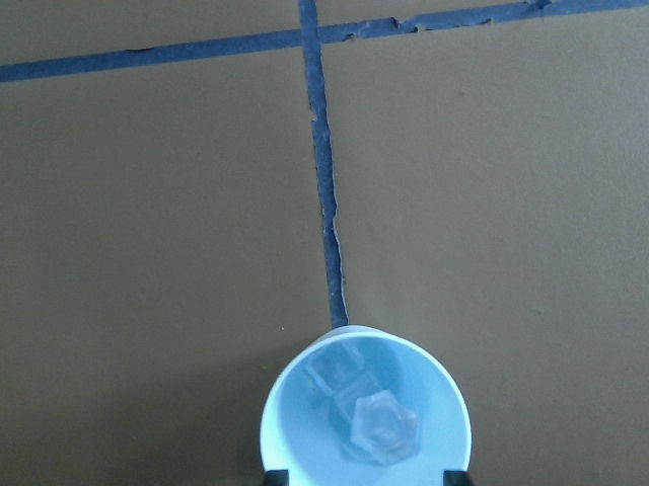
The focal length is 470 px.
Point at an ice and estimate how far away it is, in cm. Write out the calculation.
Pixel: (383, 425)
Edge pixels: (384, 390), (384, 464)
Size in the image = 464 - 390 = 74 px
Physical size ≈ 3.5 cm
Distance = focal length · physical size / size in the image = 470 · 3.5 / 74 = 22.2 cm
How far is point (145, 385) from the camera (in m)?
0.26
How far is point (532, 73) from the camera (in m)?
0.26
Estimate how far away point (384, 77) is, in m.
0.26
